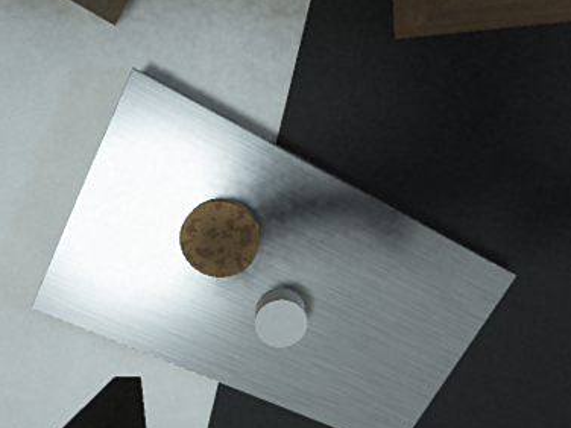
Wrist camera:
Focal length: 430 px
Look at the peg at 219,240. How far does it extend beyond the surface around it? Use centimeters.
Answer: about 0.6cm
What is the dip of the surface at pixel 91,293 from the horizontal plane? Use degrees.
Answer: about 0°
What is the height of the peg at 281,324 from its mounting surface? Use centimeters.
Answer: about 1.2cm
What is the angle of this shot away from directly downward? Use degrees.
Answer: about 13°
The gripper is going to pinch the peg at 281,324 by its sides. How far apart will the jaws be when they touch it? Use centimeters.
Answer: about 2.0cm
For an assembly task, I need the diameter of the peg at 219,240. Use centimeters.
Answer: about 2.9cm
